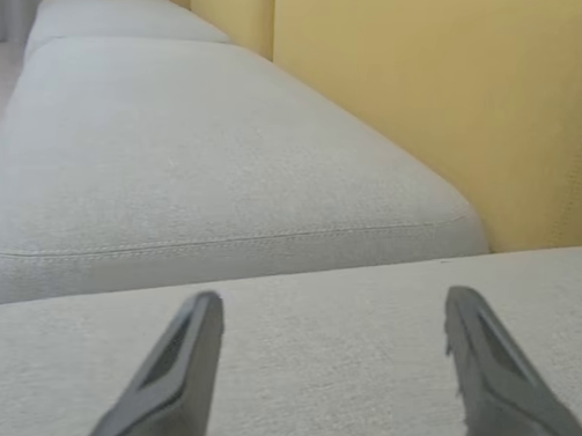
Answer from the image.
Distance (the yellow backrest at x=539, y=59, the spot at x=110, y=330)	533 millimetres
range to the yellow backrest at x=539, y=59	618 millimetres
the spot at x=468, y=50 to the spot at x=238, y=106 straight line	332 millimetres
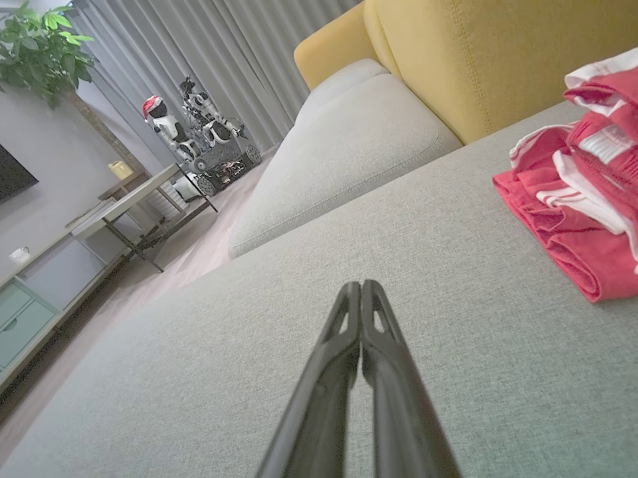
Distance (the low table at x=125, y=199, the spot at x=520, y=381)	2494 millimetres
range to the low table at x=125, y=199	2245 millimetres
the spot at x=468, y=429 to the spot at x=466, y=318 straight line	70 millimetres
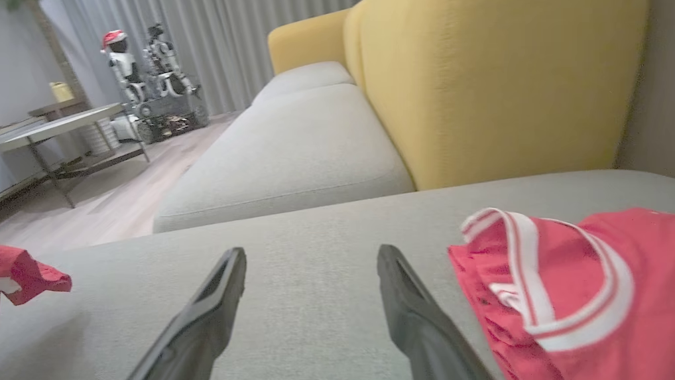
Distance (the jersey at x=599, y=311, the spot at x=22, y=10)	4181 millimetres
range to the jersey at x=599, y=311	204 millimetres
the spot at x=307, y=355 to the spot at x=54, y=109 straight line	3217 millimetres
